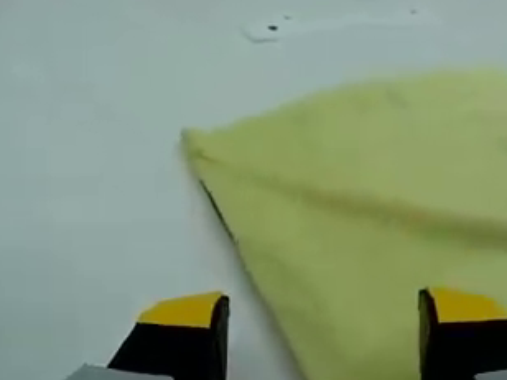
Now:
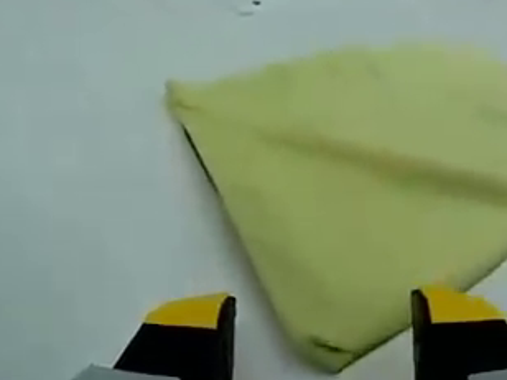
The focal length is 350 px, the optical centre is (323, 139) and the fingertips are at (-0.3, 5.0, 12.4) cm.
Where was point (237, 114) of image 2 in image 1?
[257, 165]
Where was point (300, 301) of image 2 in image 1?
[327, 369]
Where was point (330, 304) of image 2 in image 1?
[356, 370]
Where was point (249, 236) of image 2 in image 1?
[277, 305]
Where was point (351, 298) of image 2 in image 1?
[376, 363]
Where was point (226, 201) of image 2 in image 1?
[249, 264]
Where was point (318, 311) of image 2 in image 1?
[346, 379]
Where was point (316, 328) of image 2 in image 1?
out of view
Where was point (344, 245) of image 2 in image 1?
[369, 308]
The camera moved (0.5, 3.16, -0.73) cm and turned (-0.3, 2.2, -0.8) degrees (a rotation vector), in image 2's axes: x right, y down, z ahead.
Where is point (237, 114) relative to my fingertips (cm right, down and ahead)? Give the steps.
In image 1: (257, 165)
Lens distortion: small
Without the rotation = (257, 165) rotated by (0.3, -2.2, 0.8) degrees = (243, 162)
Shift in y = 162 − 114 = 48 px
Pixels from centre = 162 − 139 = 23 px
Depth = (focal length × move down − pixels from centre × move ahead) / shift = (350 × 3.16 − 23 × (-0.73)) / 48 = (1106 − (-16.79)) / 48 = 1122.79 / 48 = 23.4 cm
Right of the camera ≈ -5.9 cm
Down from the camera ≈ -1.8 cm
From the fingertips = (right, down, depth) − fingertips = (-5.9, -1.8, 23.4) − (-0.3, 5.0, 12.4) = (-5.6, -6.8, 11.0) cm
Between the fingers? no
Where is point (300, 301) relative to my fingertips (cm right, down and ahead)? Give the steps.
In image 1: (327, 369)
Lens distortion: too large to triangulate
Estimated depth ≈ 14.5 cm
Right of the camera ≈ -1.0 cm
Down from the camera ≈ 7.3 cm
From the fingertips = (right, down, depth) − fingertips = (-1.0, 7.3, 14.5) − (-0.3, 5.0, 12.4) = (-0.7, 2.3, 2.1) cm
Between the fingers? no
